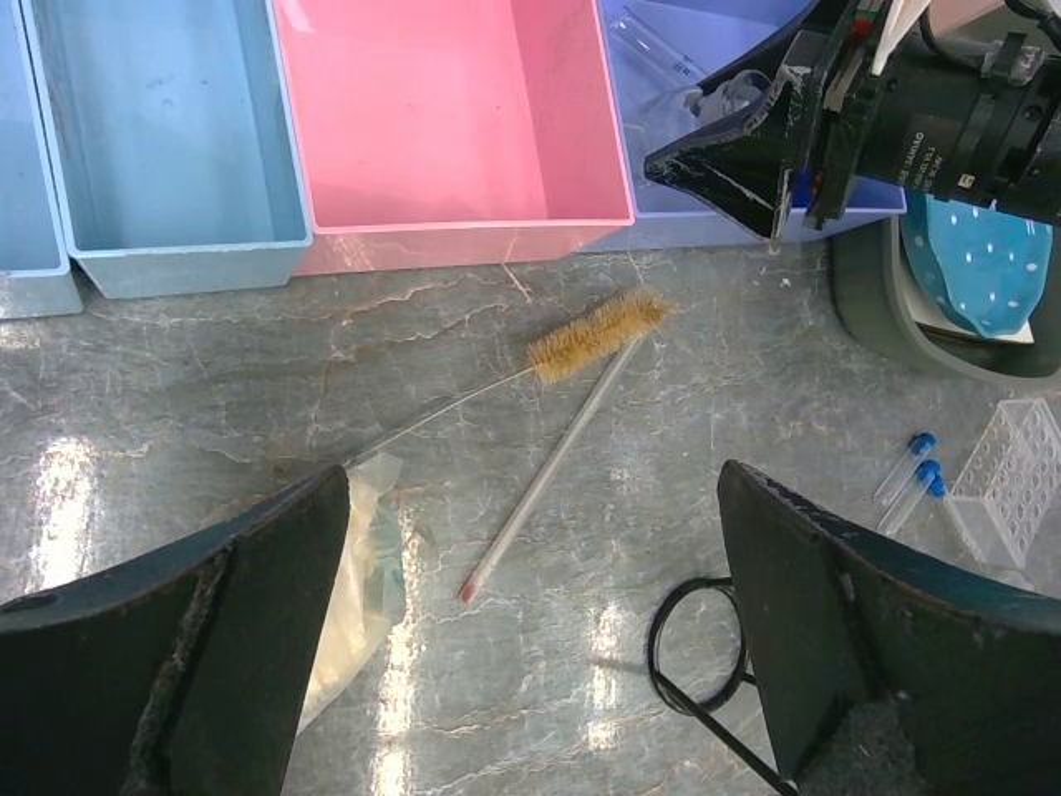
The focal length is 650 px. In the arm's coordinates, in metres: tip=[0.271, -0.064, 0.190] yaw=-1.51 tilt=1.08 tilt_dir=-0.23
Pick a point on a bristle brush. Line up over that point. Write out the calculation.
Bristle brush: pixel (597, 335)
Spot straight below the gripper: (354, 482)
Gap right in the picture ~ 0.124 m
Gap up in the picture ~ 0.081 m
Picture right, in the arm's axes = (cos(yaw), sin(yaw)) = (cos(-1.51), sin(-1.51)) = (0.061, -0.998)
Picture up, in the arm's axes = (-sin(yaw), cos(yaw)) = (0.998, 0.061)
Move = gap right * picture right + gap up * picture up = 0.124 * (0.061, -0.998) + 0.081 * (0.998, 0.061) = (0.088, -0.119) m
Target = tip + move = (0.271, -0.064) + (0.088, -0.119) = (0.359, -0.183) m
Length of the move = sqrt(0.088**2 + (-0.119)**2) = 0.148 m
Lined up to begin with (within 0.02 m)? 0.148 >= 0.02, so no
